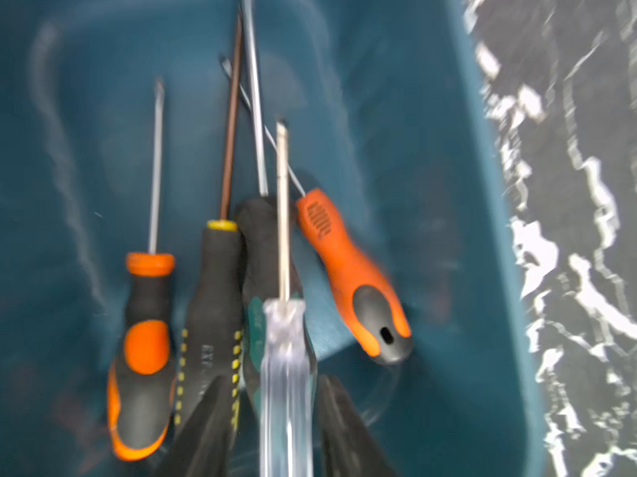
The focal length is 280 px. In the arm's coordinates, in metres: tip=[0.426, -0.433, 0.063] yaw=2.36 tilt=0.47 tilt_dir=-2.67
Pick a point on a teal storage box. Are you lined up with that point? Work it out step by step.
Teal storage box: at (22, 93)
Spot straight below the gripper: (264, 339)
Gap right in the image ≈ -0.099 m
Gap up in the image ≈ 0.104 m
Image right, in the arm's axes = (cos(yaw), sin(yaw)) = (cos(2.36), sin(2.36)) = (-0.710, 0.704)
Image up, in the arm's axes = (-sin(yaw), cos(yaw)) = (-0.704, -0.710)
Move = gap right × image right + gap up × image up = -0.099 × (-0.710, 0.704) + 0.104 × (-0.704, -0.710) = (-0.003, -0.144) m
New position = tip + move = (0.426, -0.433) + (-0.003, -0.144) = (0.423, -0.577) m
Length of the move = √((-0.003)² + (-0.144)²) = 0.144 m
Lined up (within 0.02 m)? 0.144 ≥ 0.02, so no
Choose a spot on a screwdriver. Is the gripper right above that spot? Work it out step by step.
Screwdriver: at (143, 364)
Spot straight below the gripper: (264, 339)
Gap right in the image ≈ -0.052 m
Gap up in the image ≈ 0.001 m
Image right, in the arm's axes = (cos(yaw), sin(yaw)) = (cos(2.36), sin(2.36)) = (-0.710, 0.704)
Image up, in the arm's axes = (-sin(yaw), cos(yaw)) = (-0.704, -0.710)
Move = gap right × image right + gap up × image up = -0.052 × (-0.710, 0.704) + 0.001 × (-0.704, -0.710) = (0.036, -0.037) m
New position = tip + move = (0.426, -0.433) + (0.036, -0.037) = (0.462, -0.470) m
Length of the move = √(0.036² + (-0.037)²) = 0.052 m
Lined up (within 0.02 m)? 0.052 ≥ 0.02, so no
